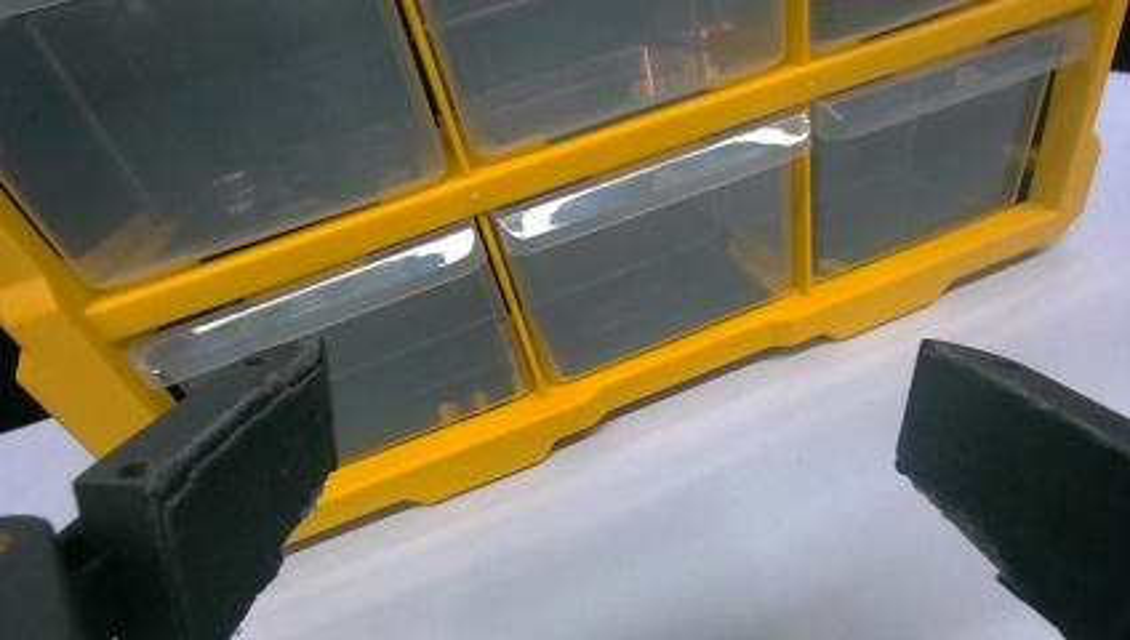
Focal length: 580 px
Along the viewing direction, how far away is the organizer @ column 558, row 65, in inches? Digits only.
7.1
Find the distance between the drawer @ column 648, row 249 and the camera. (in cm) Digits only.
22.1
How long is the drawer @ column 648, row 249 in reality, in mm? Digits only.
112
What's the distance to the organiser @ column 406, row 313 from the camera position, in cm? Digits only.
20.5
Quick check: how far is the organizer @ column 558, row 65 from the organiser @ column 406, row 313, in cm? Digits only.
9.7
